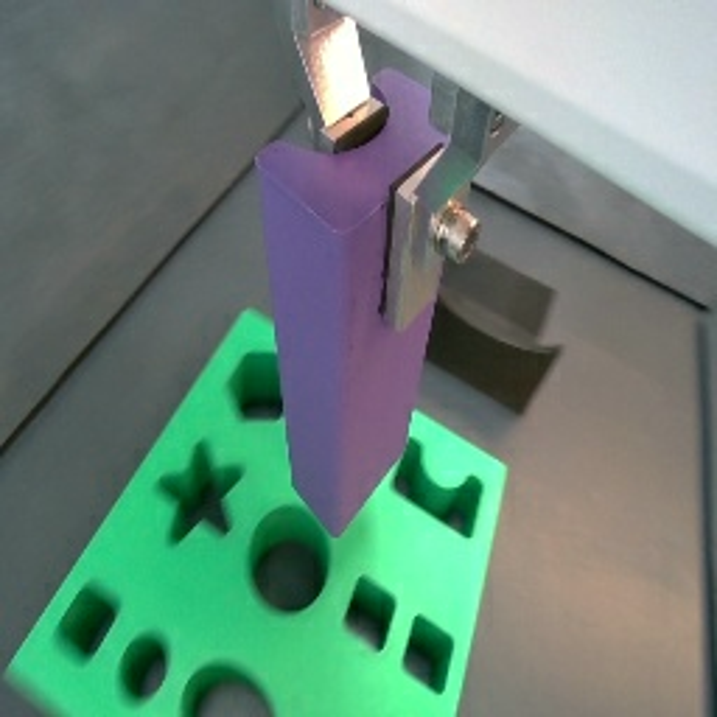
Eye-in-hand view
Which has the larger depth value, the spot at pixel (642, 410) or the spot at pixel (592, 205)?
[A] the spot at pixel (642, 410)
[B] the spot at pixel (592, 205)
=> B
Which is at less depth: the spot at pixel (141, 418) or the spot at pixel (676, 292)?
[A] the spot at pixel (141, 418)
[B] the spot at pixel (676, 292)
=> A
Is the spot at pixel (245, 597) farther from the camera than the spot at pixel (597, 460), or is it the other way around?
[A] the spot at pixel (245, 597)
[B] the spot at pixel (597, 460)
=> B
Tell me the distance from the camera to the spot at pixel (105, 49).
[A] 0.394 meters
[B] 0.190 meters
=> A
